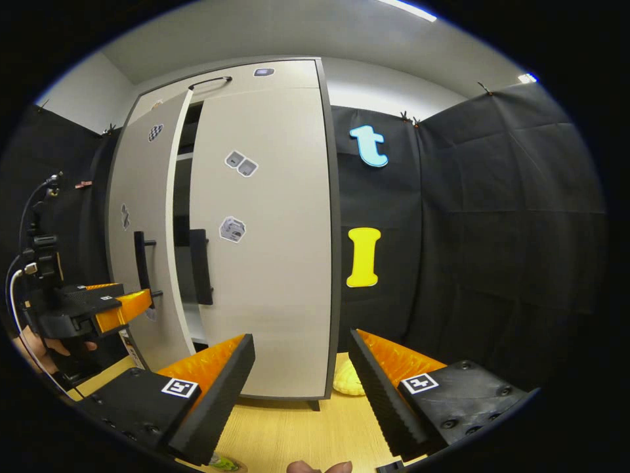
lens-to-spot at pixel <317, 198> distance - 35 centimeters
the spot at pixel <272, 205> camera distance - 34 centimeters
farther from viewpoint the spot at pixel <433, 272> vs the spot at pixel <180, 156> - the spot at pixel <433, 272>
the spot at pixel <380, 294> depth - 103 centimeters
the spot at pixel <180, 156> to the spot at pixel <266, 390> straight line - 64 centimeters
